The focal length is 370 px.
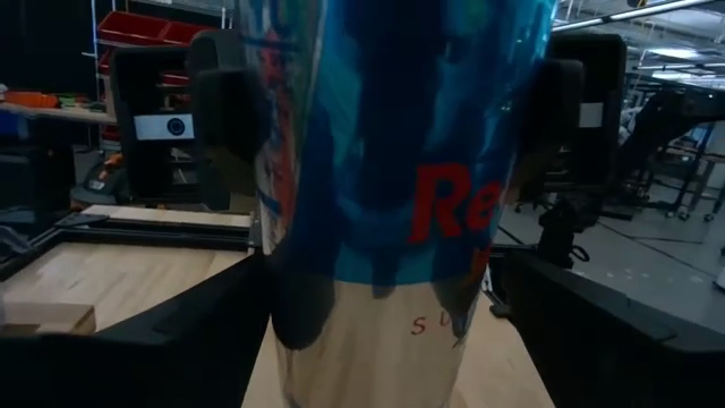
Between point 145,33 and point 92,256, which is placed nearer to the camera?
point 92,256

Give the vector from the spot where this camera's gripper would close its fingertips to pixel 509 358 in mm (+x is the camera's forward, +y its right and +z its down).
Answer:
(387, 186, 187)

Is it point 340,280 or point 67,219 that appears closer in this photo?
point 340,280

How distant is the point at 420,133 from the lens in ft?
0.21

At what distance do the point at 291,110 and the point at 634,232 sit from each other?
17.756 feet

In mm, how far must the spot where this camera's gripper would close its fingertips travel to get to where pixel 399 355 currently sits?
32

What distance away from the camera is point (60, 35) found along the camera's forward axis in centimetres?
346.9

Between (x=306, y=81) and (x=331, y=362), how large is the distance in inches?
2.38

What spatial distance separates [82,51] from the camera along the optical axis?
359.0cm

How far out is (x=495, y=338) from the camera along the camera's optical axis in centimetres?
53.8

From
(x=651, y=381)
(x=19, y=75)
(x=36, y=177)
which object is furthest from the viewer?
(x=19, y=75)

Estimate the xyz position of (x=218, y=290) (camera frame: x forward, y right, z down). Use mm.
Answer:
(75, -30, 17)

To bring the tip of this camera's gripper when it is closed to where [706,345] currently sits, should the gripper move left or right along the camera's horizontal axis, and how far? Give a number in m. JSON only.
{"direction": "right", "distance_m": 0.044}

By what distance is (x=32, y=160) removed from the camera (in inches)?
90.19

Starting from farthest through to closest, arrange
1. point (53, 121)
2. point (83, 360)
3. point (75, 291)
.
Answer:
point (53, 121) → point (75, 291) → point (83, 360)

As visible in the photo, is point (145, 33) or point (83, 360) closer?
point (83, 360)

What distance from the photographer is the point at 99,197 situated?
1.98m

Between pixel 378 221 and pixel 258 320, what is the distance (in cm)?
4.4

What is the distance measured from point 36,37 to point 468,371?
4646 millimetres

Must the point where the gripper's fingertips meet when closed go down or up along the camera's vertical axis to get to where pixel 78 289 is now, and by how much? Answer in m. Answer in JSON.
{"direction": "down", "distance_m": 0.094}

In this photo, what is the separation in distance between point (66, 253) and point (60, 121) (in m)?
2.69

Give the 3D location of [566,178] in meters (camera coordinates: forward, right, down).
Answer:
(0.150, 0.083, -0.012)

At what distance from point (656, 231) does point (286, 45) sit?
5810 mm

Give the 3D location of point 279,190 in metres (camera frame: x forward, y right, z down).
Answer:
(0.073, -0.017, -0.003)

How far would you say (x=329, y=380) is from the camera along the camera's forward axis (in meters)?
0.09

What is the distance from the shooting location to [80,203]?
1.99 m

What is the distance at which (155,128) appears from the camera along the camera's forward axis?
14.2 cm
